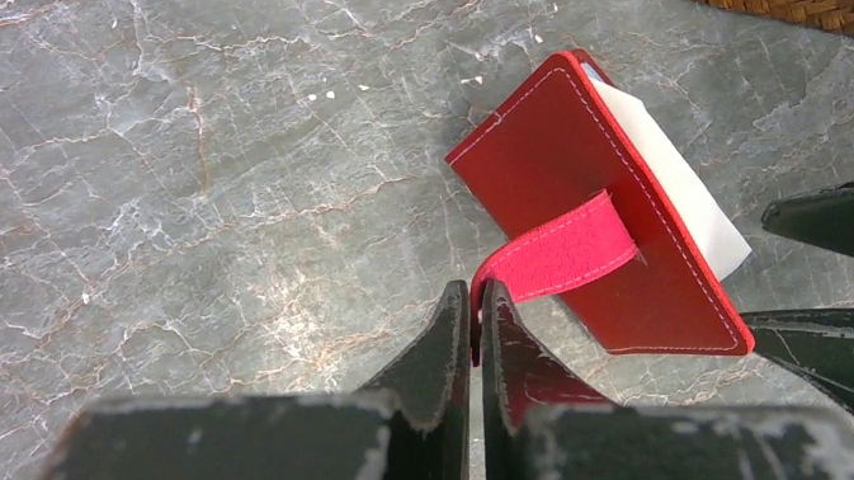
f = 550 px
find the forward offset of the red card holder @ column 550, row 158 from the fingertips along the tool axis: The red card holder is 42 millimetres ahead.
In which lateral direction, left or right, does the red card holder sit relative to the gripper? Right, judging by the image.
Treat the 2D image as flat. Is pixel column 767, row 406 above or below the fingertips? Pixel column 767, row 406 appears below the fingertips in the 2D image.
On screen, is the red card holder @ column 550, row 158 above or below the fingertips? In the photo, the red card holder @ column 550, row 158 is above the fingertips.
